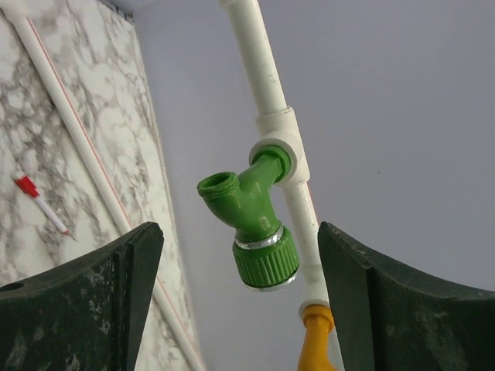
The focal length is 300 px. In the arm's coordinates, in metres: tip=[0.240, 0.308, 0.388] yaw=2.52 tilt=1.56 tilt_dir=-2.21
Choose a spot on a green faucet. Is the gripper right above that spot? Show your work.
Green faucet: pixel (251, 205)
Going straight down, the gripper lands at: (234, 228)
Offset right in the picture ~ 0.003 m
Offset up in the picture ~ 0.013 m
Picture right, in the arm's axes = (cos(yaw), sin(yaw)) = (cos(2.52), sin(2.52)) = (-0.813, 0.582)
Picture up, in the arm's axes = (-sin(yaw), cos(yaw)) = (-0.582, -0.813)
Move = offset right * picture right + offset up * picture up = 0.003 * (-0.813, 0.582) + 0.013 * (-0.582, -0.813) = (-0.010, -0.009) m
New position = tip + move = (0.240, 0.308) + (-0.010, -0.009) = (0.230, 0.299) m
Length of the move = sqrt((-0.010)**2 + (-0.009)**2) = 0.013 m
Lined up (within 0.02 m)? 0.013 < 0.02, so yes
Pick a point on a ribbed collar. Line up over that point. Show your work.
Ribbed collar: pixel (265, 263)
Going straight down, the gripper lands at: (234, 228)
Offset right in the picture ~ 0.033 m
Offset up in the picture ~ -0.006 m
Picture right, in the arm's axes = (cos(yaw), sin(yaw)) = (cos(2.52), sin(2.52)) = (-0.813, 0.582)
Picture up, in the arm's axes = (-sin(yaw), cos(yaw)) = (-0.582, -0.813)
Move = offset right * picture right + offset up * picture up = 0.033 * (-0.813, 0.582) + (-0.006) * (-0.582, -0.813) = (-0.023, 0.024) m
New position = tip + move = (0.240, 0.308) + (-0.023, 0.024) = (0.217, 0.332) m
Length of the move = sqrt((-0.023)**2 + 0.024**2) = 0.033 m
Lined up already (within 0.02 m)? 0.033 >= 0.02, so no
